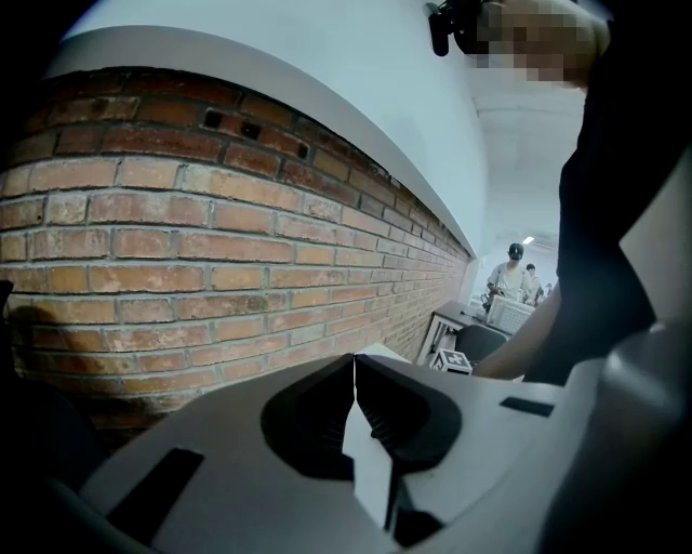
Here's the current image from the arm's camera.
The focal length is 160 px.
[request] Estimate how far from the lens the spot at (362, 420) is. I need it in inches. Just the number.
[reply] 14.2
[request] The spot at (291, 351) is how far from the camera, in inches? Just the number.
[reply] 17.0
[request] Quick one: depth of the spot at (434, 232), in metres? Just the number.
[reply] 0.929
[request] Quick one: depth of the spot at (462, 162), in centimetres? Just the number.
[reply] 68.1
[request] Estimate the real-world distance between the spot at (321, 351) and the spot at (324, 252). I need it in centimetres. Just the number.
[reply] 32.9
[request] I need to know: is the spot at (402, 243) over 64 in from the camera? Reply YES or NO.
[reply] NO
